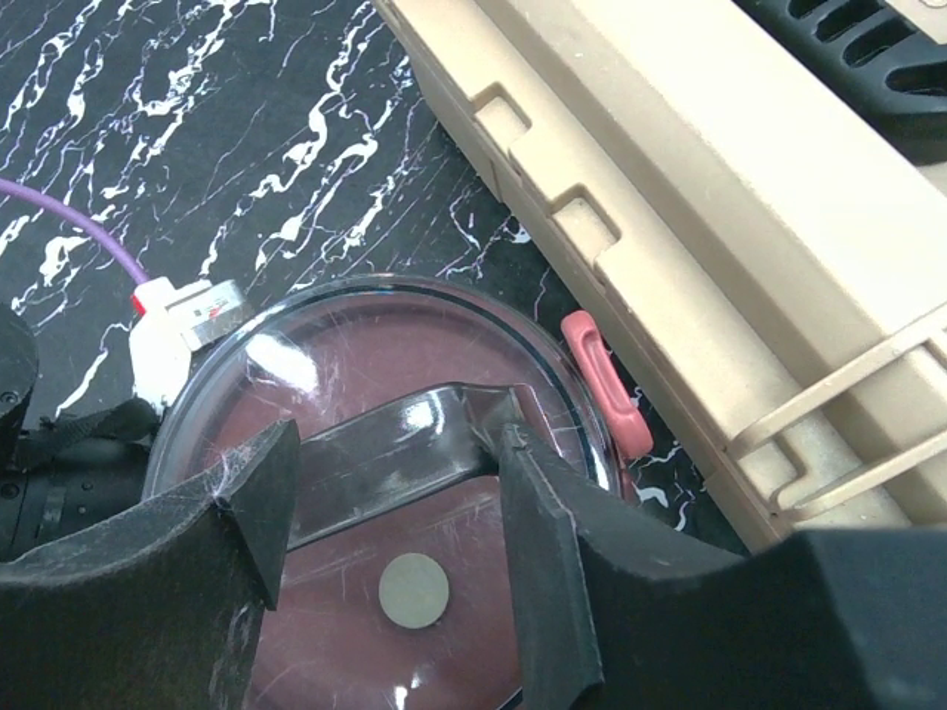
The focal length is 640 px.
(1) Determine the axial distance between the fingertips and the lid @ (x=370, y=339).
Solution: That'd be 4.8cm.
(2) Left/right offset of the lid @ (x=370, y=339) with respect to the end effector?
Solution: Looks like 1.0cm left.
